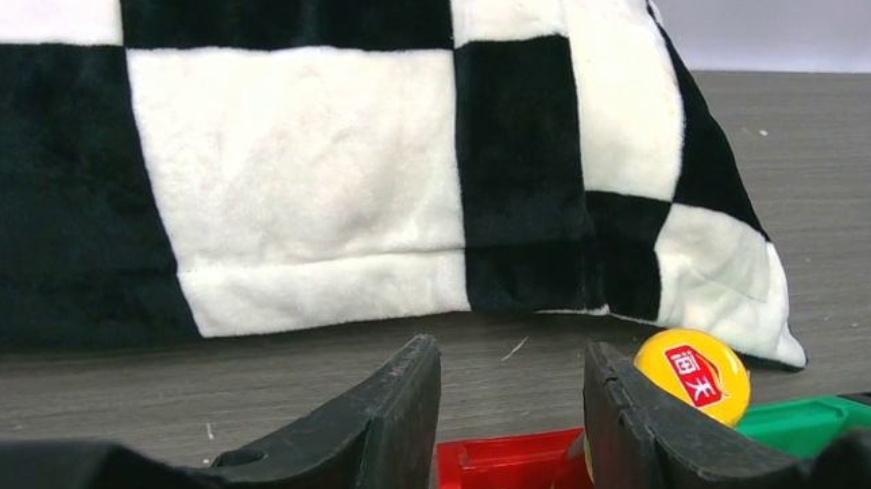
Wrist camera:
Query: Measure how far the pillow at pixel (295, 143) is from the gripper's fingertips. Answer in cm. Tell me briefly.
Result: About 18.3 centimeters straight-line.
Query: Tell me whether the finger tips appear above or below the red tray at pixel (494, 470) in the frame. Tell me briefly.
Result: In the frame, the finger tips are above the red tray at pixel (494, 470).
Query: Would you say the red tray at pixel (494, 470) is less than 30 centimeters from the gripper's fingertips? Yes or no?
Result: yes
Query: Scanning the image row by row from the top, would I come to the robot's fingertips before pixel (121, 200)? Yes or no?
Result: No.
